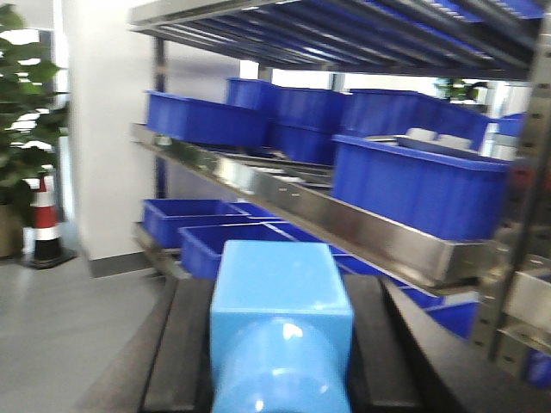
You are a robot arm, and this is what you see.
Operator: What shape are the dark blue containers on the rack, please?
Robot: Rectangular, with open tops
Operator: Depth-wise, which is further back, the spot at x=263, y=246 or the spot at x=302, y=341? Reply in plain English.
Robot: The more distant is the spot at x=263, y=246.
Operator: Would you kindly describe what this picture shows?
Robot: A light blue object is close to the camera between dark gripper fingers, with a metal rack of dark blue bins, a traffic cone and a leafy plant blurred in the background.
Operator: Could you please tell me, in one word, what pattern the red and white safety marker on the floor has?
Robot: Striped
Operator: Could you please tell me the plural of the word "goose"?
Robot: Geese
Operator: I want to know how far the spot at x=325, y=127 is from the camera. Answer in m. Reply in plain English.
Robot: Estimated at 1.77 metres.
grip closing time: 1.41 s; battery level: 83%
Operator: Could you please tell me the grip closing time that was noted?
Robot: 1.41 s
